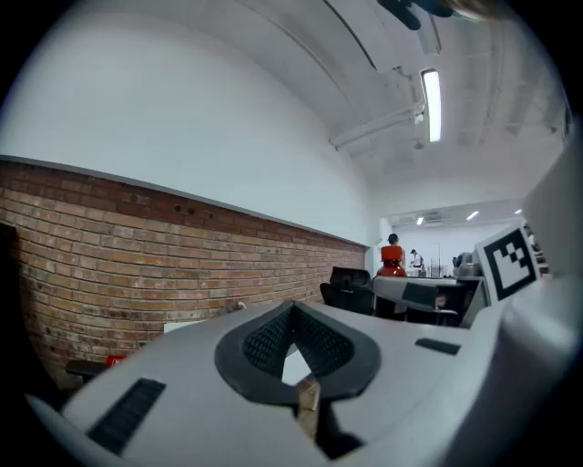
**The spot at (268, 291) nearer to the lens than the spot at (376, 285)? (yes/no)**
No.

**Find the real distance, not the image one, between the spot at (376, 285) and the spot at (372, 190). Answer in a sentence.**
I get 12.3 ft.

**Let me know the depth of the spot at (414, 299). Answer in a sentence.**
Its depth is about 0.3 ft.

**Need depth of the spot at (392, 150) from the camera. Tell me briefly.**
7.3 ft, roughly.

